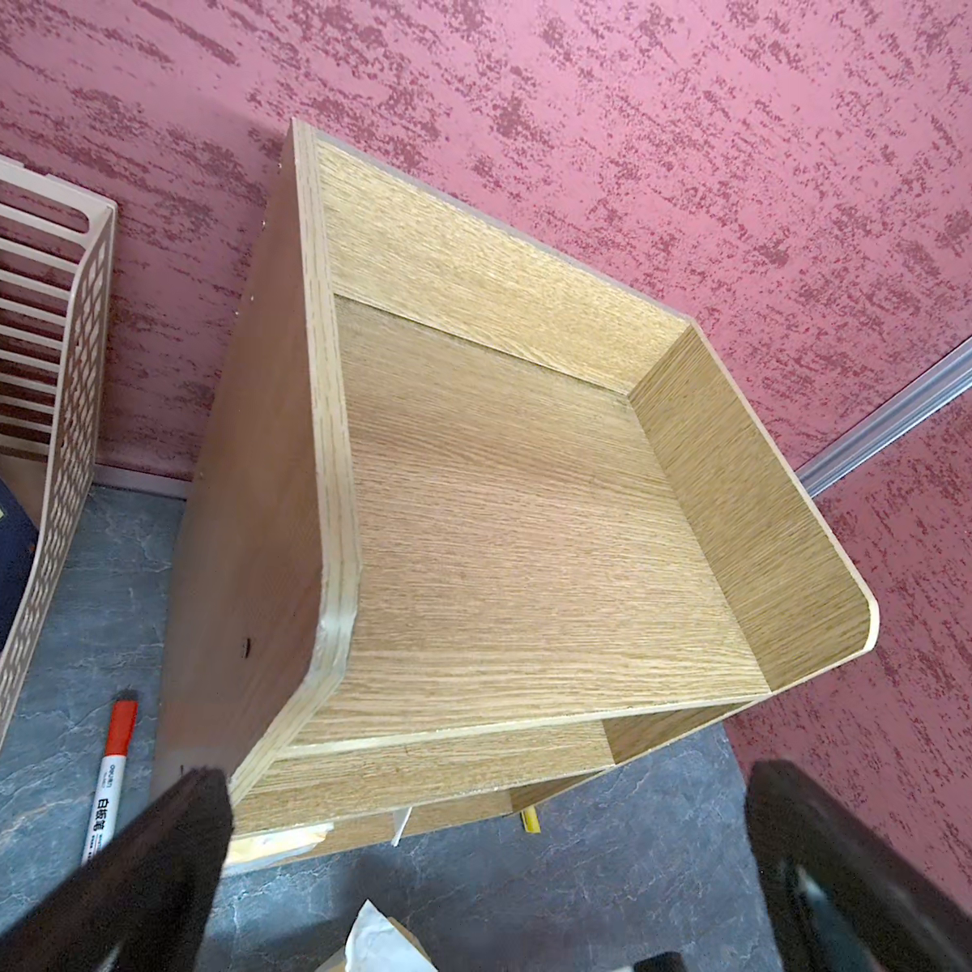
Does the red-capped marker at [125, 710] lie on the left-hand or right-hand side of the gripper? For alignment with the red-capped marker at [125, 710], the direction of travel is left.
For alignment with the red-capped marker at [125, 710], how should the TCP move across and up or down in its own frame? The alignment correction needed for the red-capped marker at [125, 710] in the gripper's own frame is 282 millimeters left and 252 millimeters down.
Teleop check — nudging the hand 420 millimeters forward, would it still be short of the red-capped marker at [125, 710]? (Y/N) N
